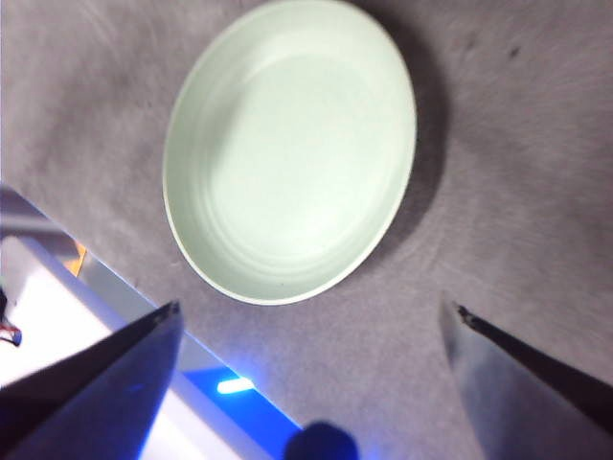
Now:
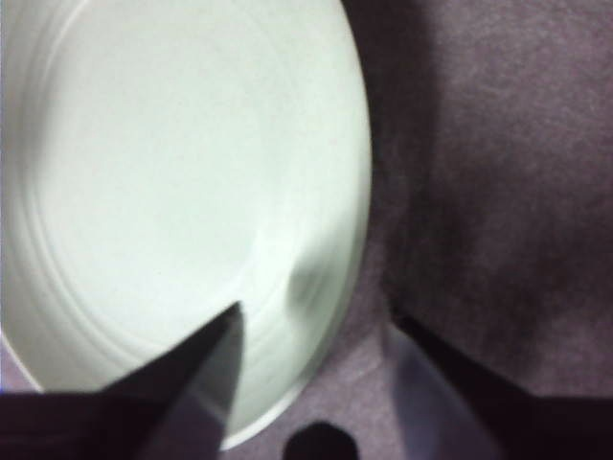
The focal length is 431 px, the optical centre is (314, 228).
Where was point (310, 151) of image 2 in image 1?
[383, 134]
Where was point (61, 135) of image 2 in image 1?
[231, 138]
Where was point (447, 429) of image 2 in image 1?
on the gripper
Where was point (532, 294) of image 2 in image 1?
[496, 197]
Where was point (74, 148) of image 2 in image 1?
[238, 145]
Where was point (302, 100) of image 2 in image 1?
[380, 109]
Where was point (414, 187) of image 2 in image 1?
[437, 150]
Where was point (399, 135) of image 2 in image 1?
[430, 125]
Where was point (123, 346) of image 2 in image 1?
[258, 258]
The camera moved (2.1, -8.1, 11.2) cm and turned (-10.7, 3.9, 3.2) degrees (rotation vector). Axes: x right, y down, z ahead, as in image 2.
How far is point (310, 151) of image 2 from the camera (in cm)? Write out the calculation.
Match in image 1: (383, 134)
Lens distortion: small
With the camera's turn undone = (383, 134) rotated by (10.7, -3.9, -3.2) degrees = (348, 43)
Parallax in y = 43 - 151 = -108 px
Pixels from centre = 43 - 228 = -185 px
Depth = (focal length * move down - pixels from centre * move ahead) / parallax = (431 * (-8.1) - (-185) * 11.2) / (-108) = (-3491.1 - (-2072)) / (-108) = -1419.1 / (-108) = 13.1 cm
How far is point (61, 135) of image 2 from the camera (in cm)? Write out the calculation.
Match in image 1: (231, 138)
Lens distortion: small
With the camera's turn undone = (231, 138) rotated by (10.7, -3.9, -3.2) degrees = (187, 53)
Parallax in x = 187 - 61 = 126 px
Pixels from centre = 187 - 314 = -127 px
Depth = (focal length * move right - pixels from centre * move ahead) / parallax = (431 * 2.1 - (-127) * 11.2) / 126 = (905.1 - (-1422.4)) / 126 = 2327.5 / 126 = 18.5 cm
